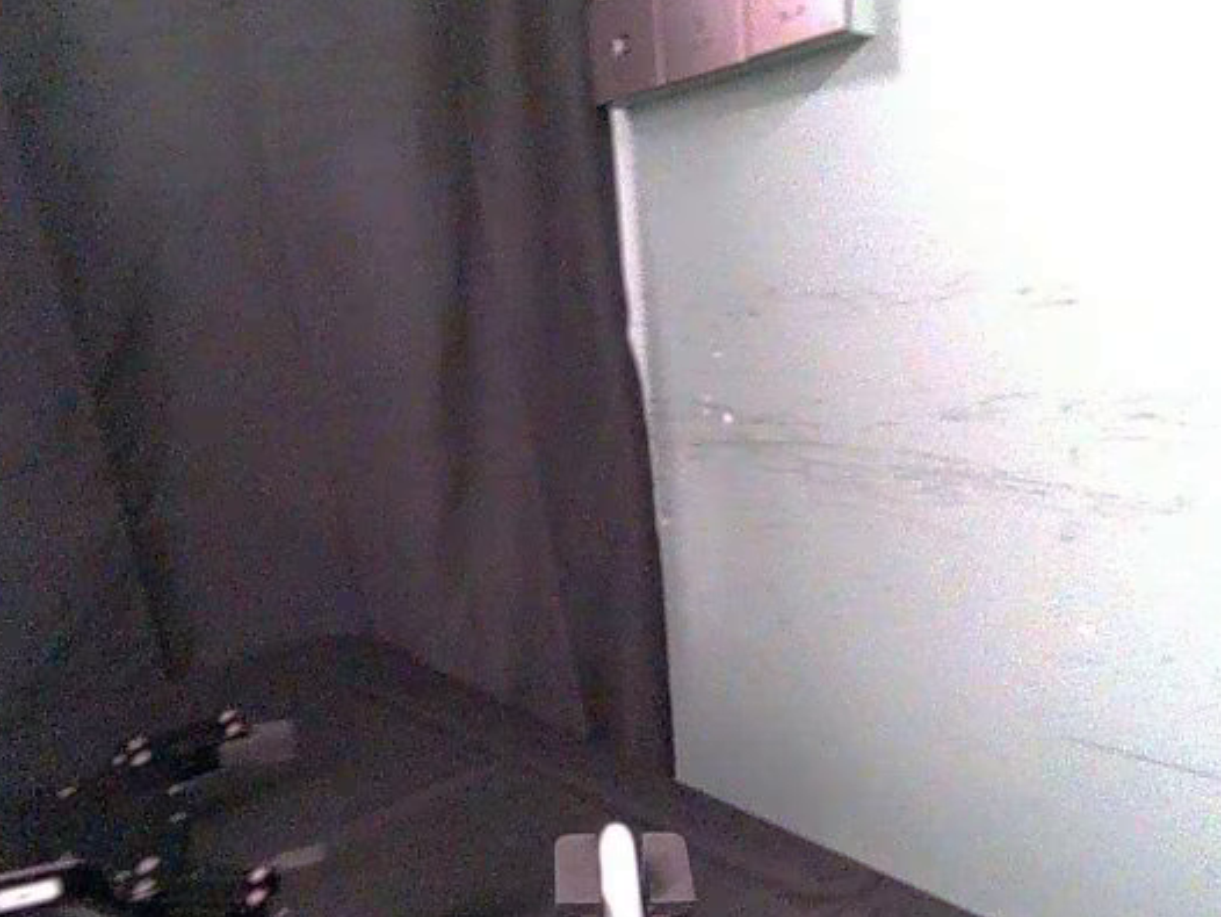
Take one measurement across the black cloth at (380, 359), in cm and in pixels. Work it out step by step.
True size: about 47.9 cm
Edge pixels: (93, 396), (622, 329)
Size in pixels = sqrt((622 - 93)^2 + (396 - 329)^2) = 533 px
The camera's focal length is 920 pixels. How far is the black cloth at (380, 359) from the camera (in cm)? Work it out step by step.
Depth = focal length * true size / size in pixels = 920 * 47.9 / 533 = 82.7 cm
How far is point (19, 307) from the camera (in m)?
0.706
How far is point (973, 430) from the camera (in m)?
0.697
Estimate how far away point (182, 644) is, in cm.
84.4
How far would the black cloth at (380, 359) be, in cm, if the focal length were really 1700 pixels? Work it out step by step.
Depth = focal length * true size / size in pixels = 1700 * 47.9 / 533 = 152.8 cm
